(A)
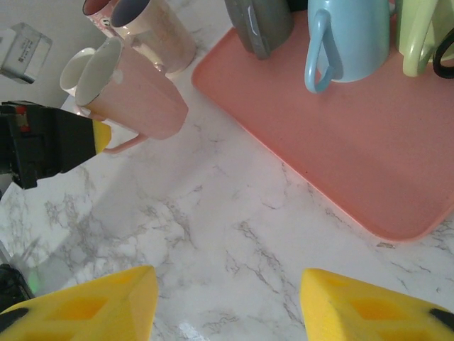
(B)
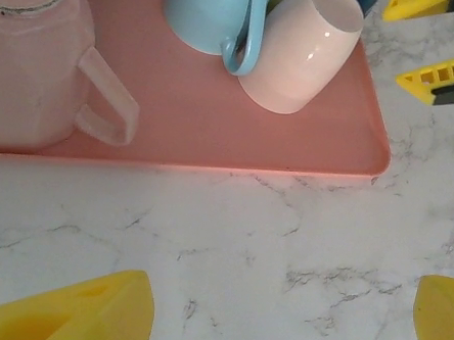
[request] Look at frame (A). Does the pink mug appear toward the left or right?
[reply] left
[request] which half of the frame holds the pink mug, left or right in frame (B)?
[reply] right
